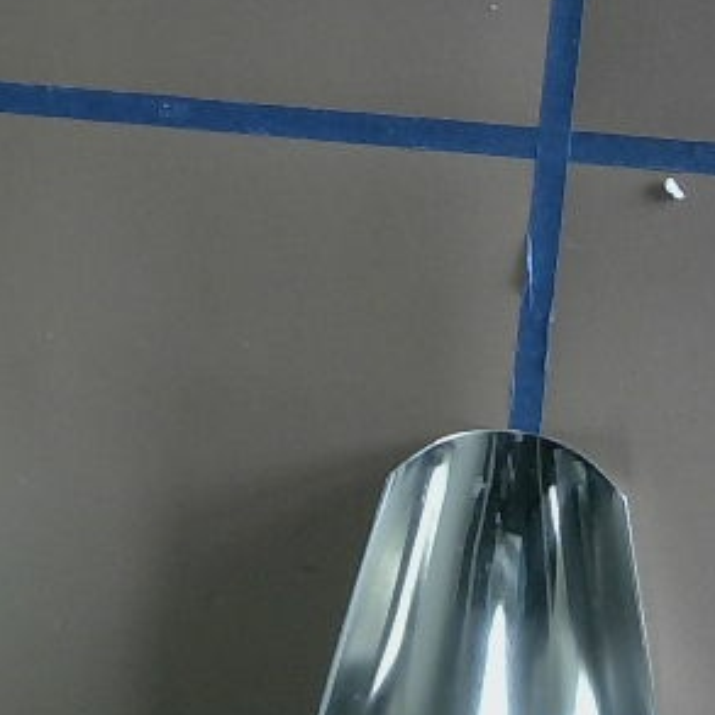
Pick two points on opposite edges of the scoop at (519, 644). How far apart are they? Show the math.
Physical size ≈ 8.8 cm
Opposite edges: (337, 644), (645, 644)
Size in pixels = 645 - 337 = 308 px
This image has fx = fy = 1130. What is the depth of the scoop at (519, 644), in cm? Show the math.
Depth = focal length × physical size / size in pixels = 1130 × 8.8 / 308 = 32.3 cm
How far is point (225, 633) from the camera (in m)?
0.353
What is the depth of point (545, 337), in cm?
35.0
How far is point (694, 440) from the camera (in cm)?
34.6
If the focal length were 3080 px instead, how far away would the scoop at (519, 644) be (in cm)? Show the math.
Depth = focal length × physical size / size in pixels = 3080 × 8.8 / 308 = 88.0 cm
